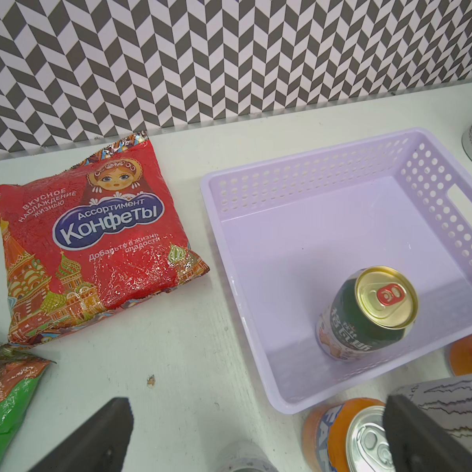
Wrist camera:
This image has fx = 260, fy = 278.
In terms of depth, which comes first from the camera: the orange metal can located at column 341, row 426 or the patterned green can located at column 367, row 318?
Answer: orange metal can
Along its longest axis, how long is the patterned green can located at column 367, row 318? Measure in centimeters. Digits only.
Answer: 10.8
